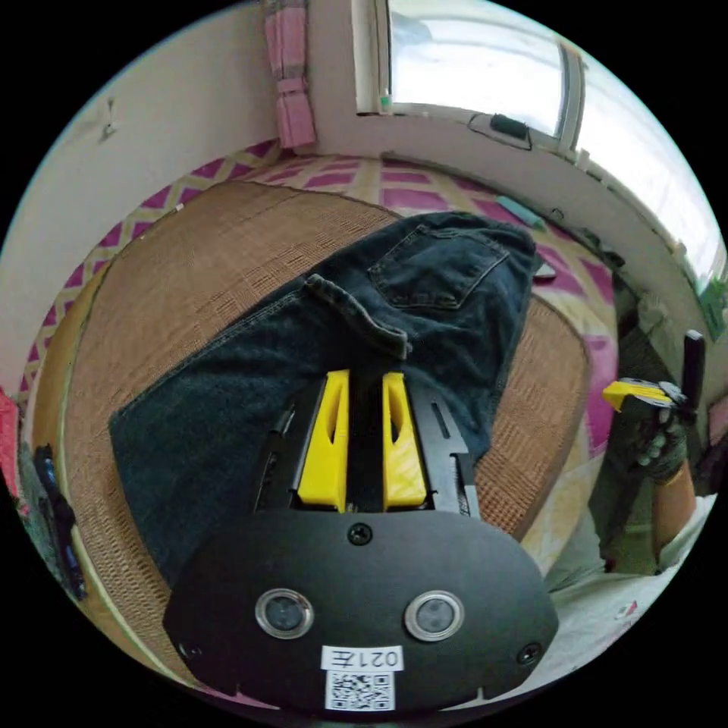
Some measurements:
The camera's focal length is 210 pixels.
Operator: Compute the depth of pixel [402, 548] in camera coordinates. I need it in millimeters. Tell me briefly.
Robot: Close to 43 mm.
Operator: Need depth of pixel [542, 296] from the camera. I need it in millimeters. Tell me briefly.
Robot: 235 mm from the camera.
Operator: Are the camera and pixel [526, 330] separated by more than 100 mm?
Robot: Yes
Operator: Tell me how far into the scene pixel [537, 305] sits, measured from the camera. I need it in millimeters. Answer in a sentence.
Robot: The camera is 228 mm from pixel [537, 305].
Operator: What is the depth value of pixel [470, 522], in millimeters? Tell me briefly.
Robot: Somewhere near 47 mm.
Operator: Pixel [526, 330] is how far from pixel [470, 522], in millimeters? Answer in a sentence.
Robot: I get 243 mm.
